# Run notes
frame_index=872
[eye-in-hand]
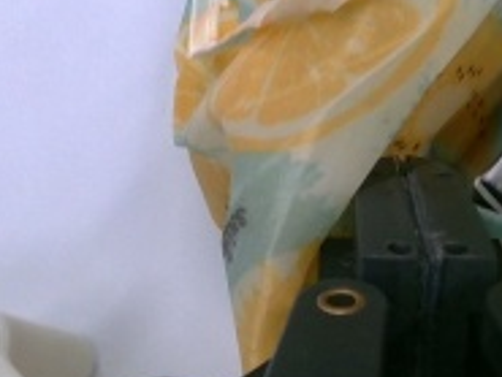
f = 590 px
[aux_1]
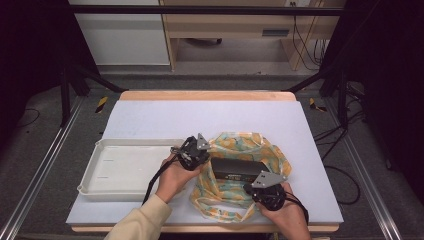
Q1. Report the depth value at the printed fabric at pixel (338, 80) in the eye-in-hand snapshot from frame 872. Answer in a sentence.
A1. Measured from the camera, the printed fabric at pixel (338, 80) in the eye-in-hand snapshot from frame 872 is 3.6 inches away.

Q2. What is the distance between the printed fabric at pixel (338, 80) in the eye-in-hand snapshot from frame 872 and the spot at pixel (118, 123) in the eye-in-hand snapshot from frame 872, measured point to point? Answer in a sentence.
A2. The actual distance between the printed fabric at pixel (338, 80) in the eye-in-hand snapshot from frame 872 and the spot at pixel (118, 123) in the eye-in-hand snapshot from frame 872 is close to 4.5 inches.

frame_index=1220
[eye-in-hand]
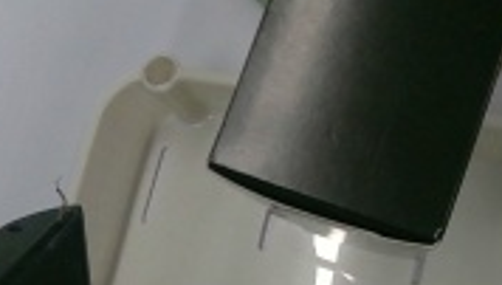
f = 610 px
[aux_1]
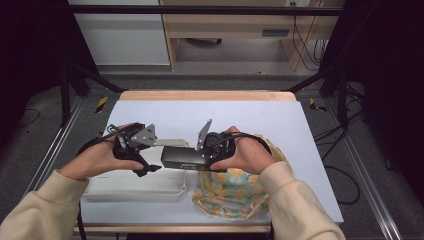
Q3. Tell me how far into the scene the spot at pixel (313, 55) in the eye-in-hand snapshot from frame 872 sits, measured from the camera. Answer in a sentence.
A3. Seen from the camera, the spot at pixel (313, 55) in the eye-in-hand snapshot from frame 872 lies at a depth of 3.7 inches.

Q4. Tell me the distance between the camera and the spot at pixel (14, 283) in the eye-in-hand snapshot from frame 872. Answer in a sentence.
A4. Seen from the camera, the spot at pixel (14, 283) in the eye-in-hand snapshot from frame 872 lies at a depth of 7.1 inches.

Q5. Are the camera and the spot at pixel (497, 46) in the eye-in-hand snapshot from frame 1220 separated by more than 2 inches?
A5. yes

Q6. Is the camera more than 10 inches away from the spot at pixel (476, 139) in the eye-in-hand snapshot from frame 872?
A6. no

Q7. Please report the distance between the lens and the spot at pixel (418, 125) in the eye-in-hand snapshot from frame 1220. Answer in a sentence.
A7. By my estimate, the spot at pixel (418, 125) in the eye-in-hand snapshot from frame 1220 is 4.5 inches from the camera.

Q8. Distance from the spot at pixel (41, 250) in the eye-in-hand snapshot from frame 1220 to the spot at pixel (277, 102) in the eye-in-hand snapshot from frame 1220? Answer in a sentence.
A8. Going straight from the spot at pixel (277, 102) in the eye-in-hand snapshot from frame 1220 to the spot at pixel (41, 250) in the eye-in-hand snapshot from frame 1220 covers 2.2 inches.

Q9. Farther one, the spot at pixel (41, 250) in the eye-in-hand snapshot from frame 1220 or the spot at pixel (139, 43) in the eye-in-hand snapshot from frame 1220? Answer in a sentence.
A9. Between the spot at pixel (139, 43) in the eye-in-hand snapshot from frame 1220 and the spot at pixel (41, 250) in the eye-in-hand snapshot from frame 1220, the one that lies farther from the camera is the spot at pixel (139, 43) in the eye-in-hand snapshot from frame 1220.

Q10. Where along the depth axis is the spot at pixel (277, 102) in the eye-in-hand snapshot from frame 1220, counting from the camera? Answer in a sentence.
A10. The depth of the spot at pixel (277, 102) in the eye-in-hand snapshot from frame 1220 is 4.7 inches.

